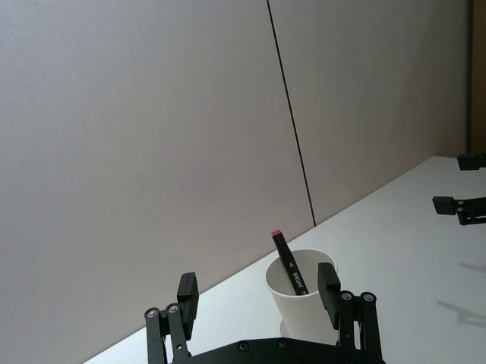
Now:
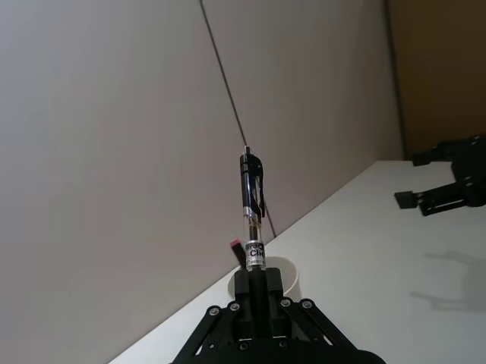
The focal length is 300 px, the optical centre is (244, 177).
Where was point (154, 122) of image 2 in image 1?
[207, 106]
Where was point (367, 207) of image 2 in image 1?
[415, 205]
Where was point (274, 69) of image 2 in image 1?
[331, 54]
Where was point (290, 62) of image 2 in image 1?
[349, 47]
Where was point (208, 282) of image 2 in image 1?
[246, 262]
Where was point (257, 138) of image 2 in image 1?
[306, 126]
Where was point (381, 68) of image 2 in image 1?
[451, 54]
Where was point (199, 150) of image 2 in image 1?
[248, 135]
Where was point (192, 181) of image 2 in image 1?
[239, 166]
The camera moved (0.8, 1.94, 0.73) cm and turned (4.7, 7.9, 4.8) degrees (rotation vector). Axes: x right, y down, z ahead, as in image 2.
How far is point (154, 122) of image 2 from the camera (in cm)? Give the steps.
In image 1: (207, 106)
Lens distortion: small
Without the rotation = (207, 106) rotated by (-4.7, -7.9, -4.8) degrees = (160, 135)
Parallax in y = 135 - 122 = 13 px
Pixels from centre = 135 - 177 = -42 px
Depth = (focal length * move down - pixels from centre * move ahead) / parallax = (300 * 1.94 - (-42) * 0.73) / 13 = (582 - (-30.66)) / 13 = 612.66 / 13 = 47.1 cm
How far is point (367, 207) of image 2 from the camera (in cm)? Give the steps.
In image 1: (415, 205)
Lens distortion: small
Without the rotation = (415, 205) rotated by (-4.7, -7.9, -4.8) degrees = (368, 215)
Parallax in y = 215 - 207 = 8 px, too small to triangulate
Depth ≈ 62.4 cm
